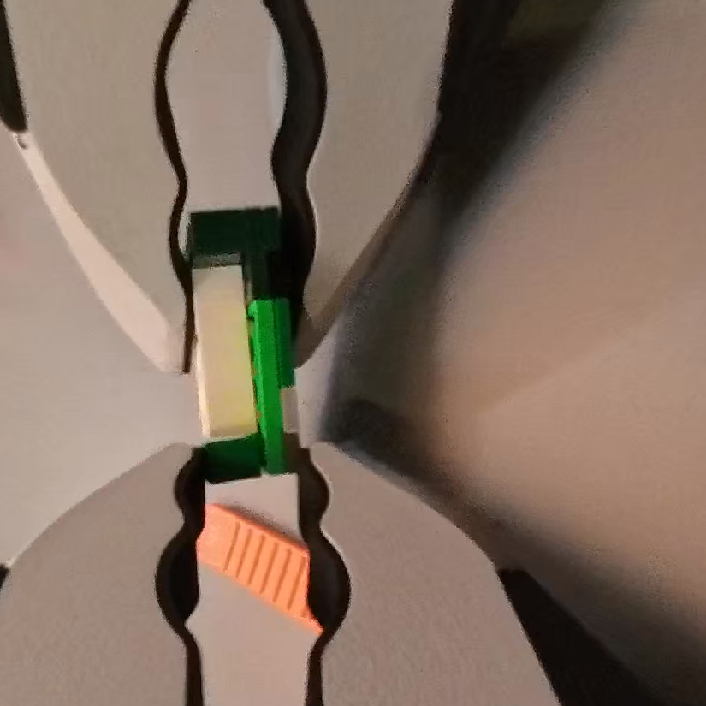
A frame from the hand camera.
Operator: Which one is more in the foreground, the spot at (186, 461) or the spot at (506, 580)?
Robot: the spot at (506, 580)
Operator: What's the 3D distance the spot at (305, 465) to the spot at (501, 662), in millimeters?
Robot: 52 mm
Operator: How far from the camera would you say the spot at (135, 313) is, in millimeters?
Robot: 134 mm
Operator: Range to the spot at (320, 323), in millimeters?
Robot: 145 mm
